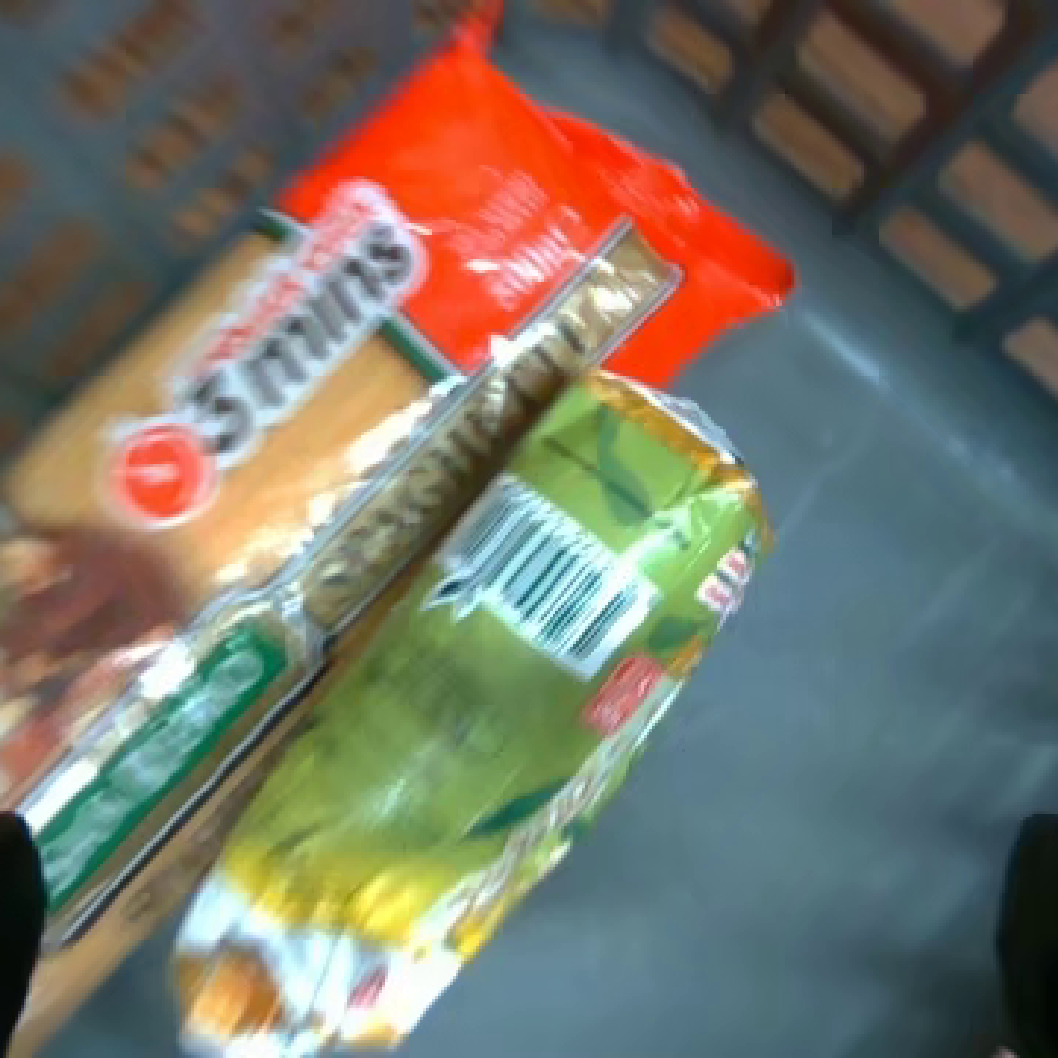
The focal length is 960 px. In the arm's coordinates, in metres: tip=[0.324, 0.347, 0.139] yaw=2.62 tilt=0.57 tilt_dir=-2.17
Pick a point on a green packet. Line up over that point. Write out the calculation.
Green packet: pixel (439, 783)
Where the gripper would land: (481, 777)
Offset right in the image ≈ -0.006 m
Offset up in the image ≈ -0.001 m
Image right, in the arm's axes = (cos(yaw), sin(yaw)) = (cos(2.62), sin(2.62)) = (-0.867, 0.498)
Image up, in the arm's axes = (-sin(yaw), cos(yaw)) = (-0.498, -0.867)
Move = offset right × image right + offset up × image up = -0.006 × (-0.867, 0.498) + (-0.001) × (-0.498, -0.867) = (0.006, -0.002) m
New position = tip + move = (0.324, 0.347) + (0.006, -0.002) = (0.330, 0.345) m
Length of the move = √(0.006² + (-0.002)²) = 0.006 m
Lined up to begin with (within 0.02 m)? 0.006 < 0.02, so yes
